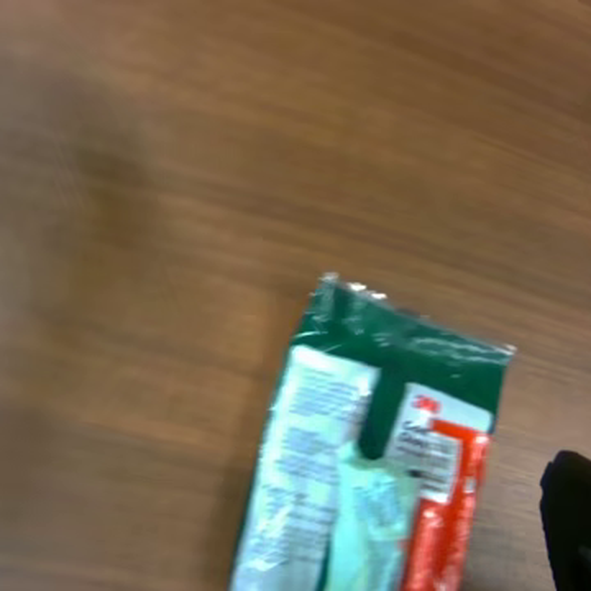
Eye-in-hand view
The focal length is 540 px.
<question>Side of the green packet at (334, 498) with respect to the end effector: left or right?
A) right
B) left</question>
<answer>A)</answer>
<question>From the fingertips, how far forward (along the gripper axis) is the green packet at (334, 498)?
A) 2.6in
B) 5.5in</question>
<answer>B)</answer>
